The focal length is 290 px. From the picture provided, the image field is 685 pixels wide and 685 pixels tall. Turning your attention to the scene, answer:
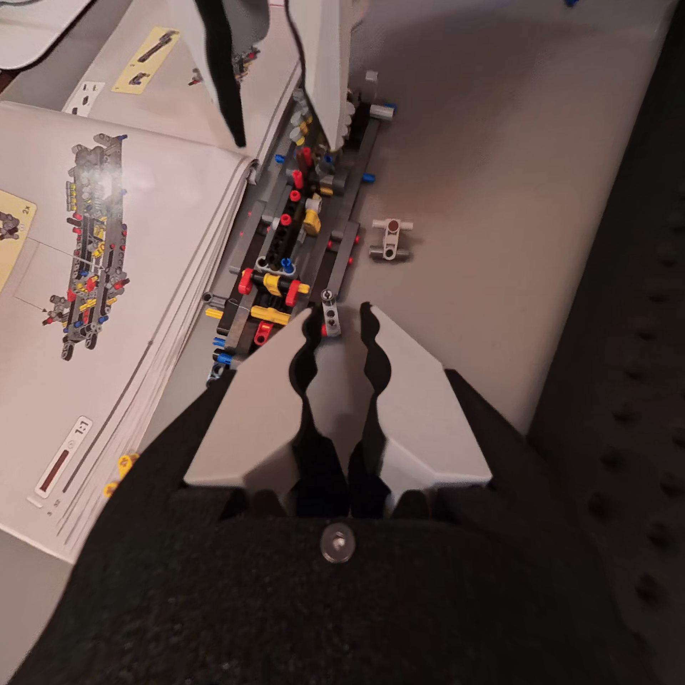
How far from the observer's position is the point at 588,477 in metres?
0.127

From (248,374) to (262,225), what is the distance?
13.7 cm

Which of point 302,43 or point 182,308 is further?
point 182,308

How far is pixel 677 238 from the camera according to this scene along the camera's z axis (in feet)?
0.491

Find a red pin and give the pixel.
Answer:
(324,331)

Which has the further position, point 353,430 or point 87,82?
point 87,82

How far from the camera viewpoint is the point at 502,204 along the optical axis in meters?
0.188

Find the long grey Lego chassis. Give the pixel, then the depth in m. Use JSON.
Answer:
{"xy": [293, 237], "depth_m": 0.167}

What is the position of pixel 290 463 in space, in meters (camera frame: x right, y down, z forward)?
(-0.012, 0.029, 0.068)

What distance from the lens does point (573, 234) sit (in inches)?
7.00

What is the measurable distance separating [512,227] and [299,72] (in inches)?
8.16

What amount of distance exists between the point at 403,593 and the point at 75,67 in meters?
0.442

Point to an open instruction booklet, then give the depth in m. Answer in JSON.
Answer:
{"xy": [111, 240], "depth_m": 0.199}

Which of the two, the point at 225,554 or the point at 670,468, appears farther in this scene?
the point at 670,468

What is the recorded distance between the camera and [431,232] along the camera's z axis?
0.615 ft

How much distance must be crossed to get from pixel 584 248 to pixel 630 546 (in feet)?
0.508

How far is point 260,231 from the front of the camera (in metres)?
0.194

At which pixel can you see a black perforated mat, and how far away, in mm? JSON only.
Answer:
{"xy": [630, 333], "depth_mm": 141}

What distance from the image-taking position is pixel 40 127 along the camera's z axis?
0.666ft

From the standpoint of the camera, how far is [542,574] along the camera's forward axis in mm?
49

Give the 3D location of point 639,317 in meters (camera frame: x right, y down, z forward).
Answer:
(0.147, -0.012, 0.142)
